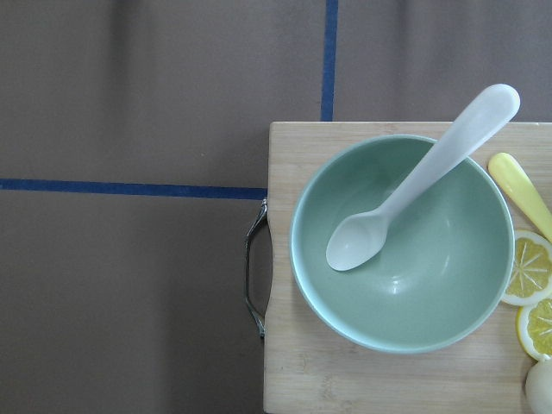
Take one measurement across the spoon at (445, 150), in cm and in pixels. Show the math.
Actual size ≈ 16.0 cm
Edges: (330, 266), (510, 86)
Apparent size = √((510 - 330)² + (266 - 86)²) = 255 px
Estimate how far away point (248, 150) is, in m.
0.34
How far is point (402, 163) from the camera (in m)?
0.27
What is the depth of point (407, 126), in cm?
32.2
